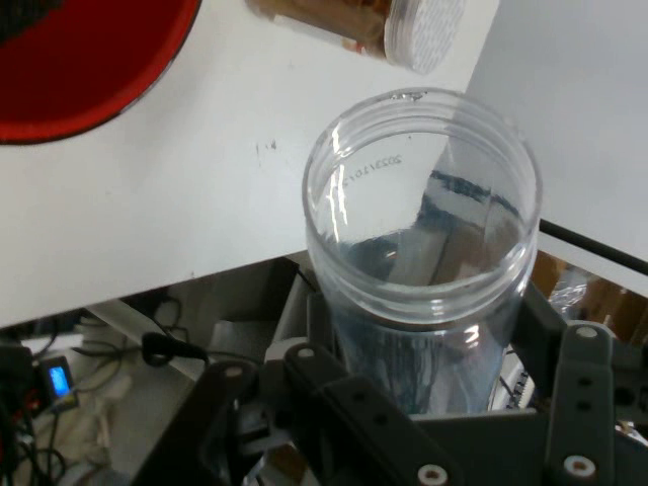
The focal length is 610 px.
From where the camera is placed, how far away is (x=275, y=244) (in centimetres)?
53.9

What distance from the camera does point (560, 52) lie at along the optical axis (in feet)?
3.18

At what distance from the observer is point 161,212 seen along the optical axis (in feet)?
1.30

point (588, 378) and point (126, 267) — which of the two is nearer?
point (588, 378)

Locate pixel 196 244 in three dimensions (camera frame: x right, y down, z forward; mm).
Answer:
(-92, 2, 442)

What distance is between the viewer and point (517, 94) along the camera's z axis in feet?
3.38

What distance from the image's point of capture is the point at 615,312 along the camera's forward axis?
1658 millimetres

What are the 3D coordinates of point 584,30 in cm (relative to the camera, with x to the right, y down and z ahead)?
(39.4, -32.2, 94.0)

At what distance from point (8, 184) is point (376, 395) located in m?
0.25

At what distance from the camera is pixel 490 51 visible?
3.380 ft

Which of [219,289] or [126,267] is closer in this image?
[126,267]

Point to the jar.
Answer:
(425, 254)

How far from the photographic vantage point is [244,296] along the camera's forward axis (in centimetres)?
158.7

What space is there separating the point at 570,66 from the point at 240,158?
28.50 inches

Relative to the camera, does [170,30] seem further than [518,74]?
No

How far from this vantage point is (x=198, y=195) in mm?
421

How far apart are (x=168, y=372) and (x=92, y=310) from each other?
19.29 inches

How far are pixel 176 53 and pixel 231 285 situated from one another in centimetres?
127.2
